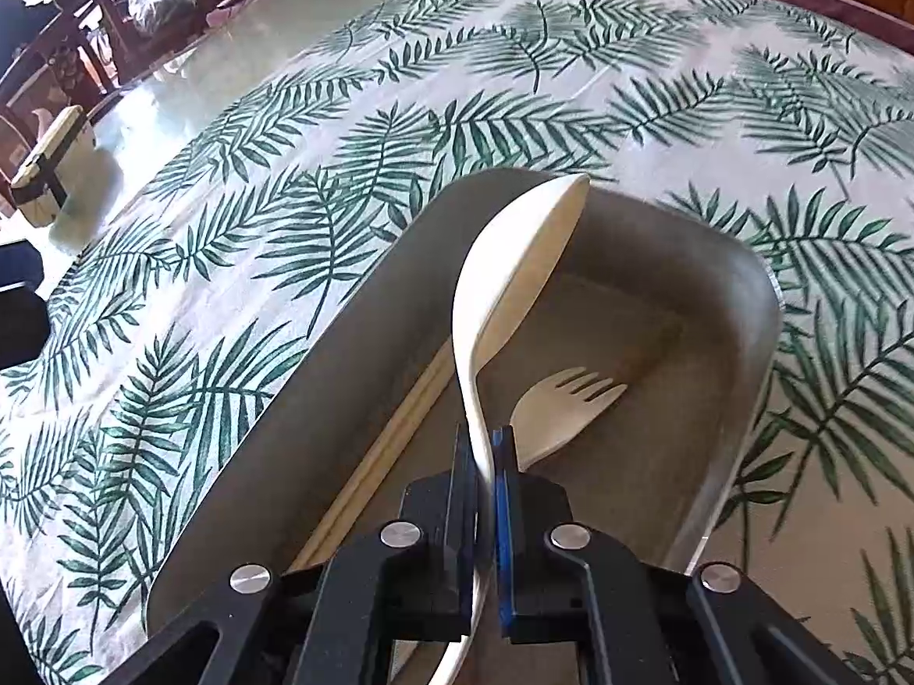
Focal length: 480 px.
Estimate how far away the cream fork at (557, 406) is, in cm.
17.2
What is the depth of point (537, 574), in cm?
7.3
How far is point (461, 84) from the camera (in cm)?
31.2
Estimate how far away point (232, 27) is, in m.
0.573
